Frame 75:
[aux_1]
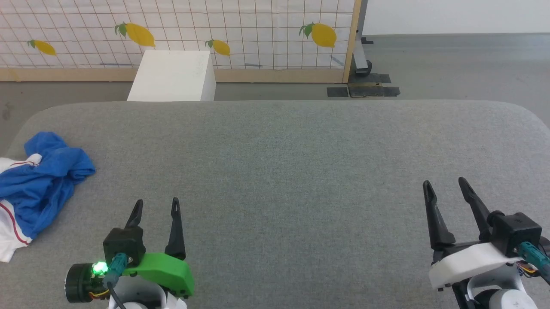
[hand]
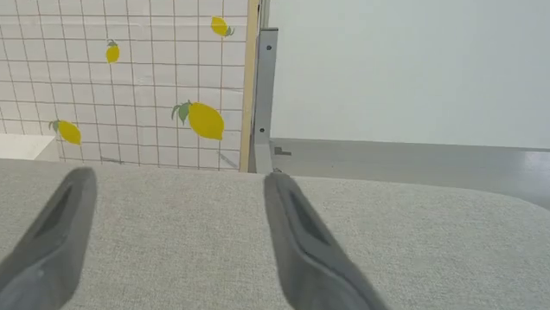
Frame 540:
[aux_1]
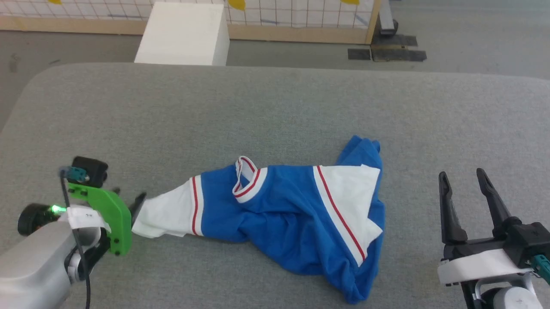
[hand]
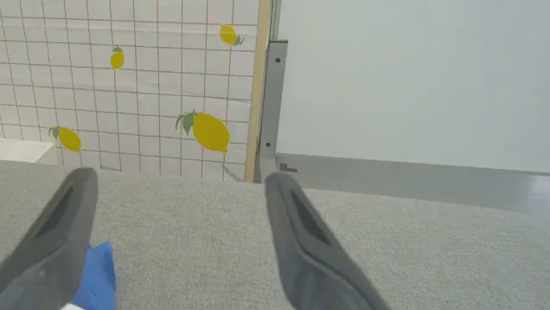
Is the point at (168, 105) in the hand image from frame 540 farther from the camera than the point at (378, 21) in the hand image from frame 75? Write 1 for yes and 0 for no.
0
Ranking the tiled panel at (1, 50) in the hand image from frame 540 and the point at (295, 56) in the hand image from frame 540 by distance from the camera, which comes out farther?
point at (295, 56) in the hand image from frame 540
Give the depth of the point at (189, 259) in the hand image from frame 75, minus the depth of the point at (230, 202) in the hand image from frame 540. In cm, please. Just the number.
-6.6
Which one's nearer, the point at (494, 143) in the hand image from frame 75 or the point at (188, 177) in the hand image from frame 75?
point at (188, 177) in the hand image from frame 75
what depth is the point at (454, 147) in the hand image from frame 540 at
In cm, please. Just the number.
116.6
